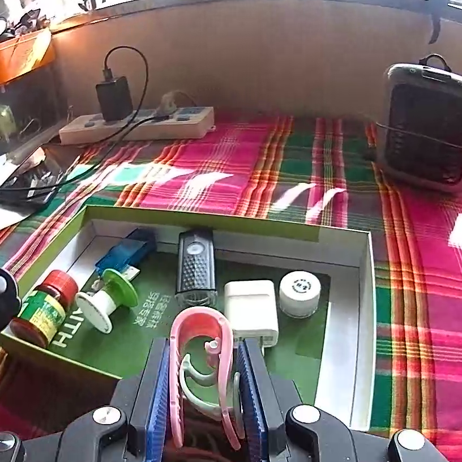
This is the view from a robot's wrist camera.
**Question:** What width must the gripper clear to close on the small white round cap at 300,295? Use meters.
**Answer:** Approx. 0.027 m.

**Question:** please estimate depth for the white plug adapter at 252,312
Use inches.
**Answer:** Approx. 8.3 in.

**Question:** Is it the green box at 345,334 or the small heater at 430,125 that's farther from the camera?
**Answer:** The small heater.

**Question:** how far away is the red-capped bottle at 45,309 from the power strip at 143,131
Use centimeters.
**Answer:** Approx. 35.2 cm.

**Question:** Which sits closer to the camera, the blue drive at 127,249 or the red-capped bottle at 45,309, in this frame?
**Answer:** The red-capped bottle.

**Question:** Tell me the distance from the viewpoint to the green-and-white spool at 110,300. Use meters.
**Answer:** Approx. 0.226 m.

